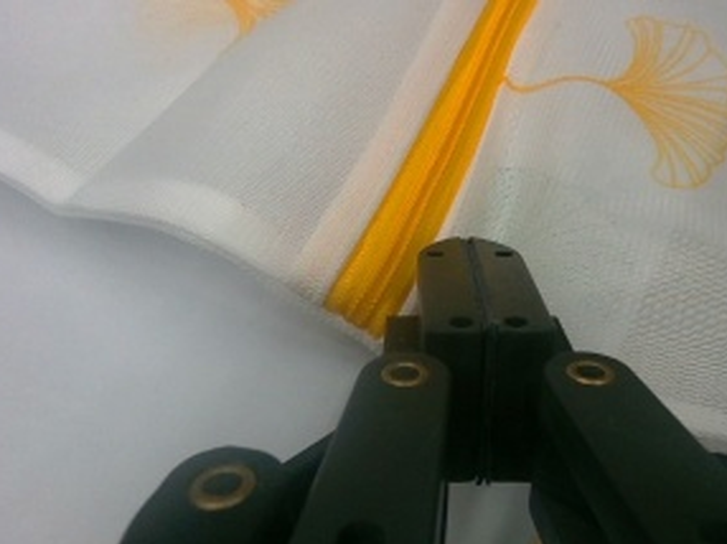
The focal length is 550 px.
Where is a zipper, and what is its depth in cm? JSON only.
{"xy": [374, 280], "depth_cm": 10.4}
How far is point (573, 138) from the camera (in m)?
0.129
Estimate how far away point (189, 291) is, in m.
0.118
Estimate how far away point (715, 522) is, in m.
0.052
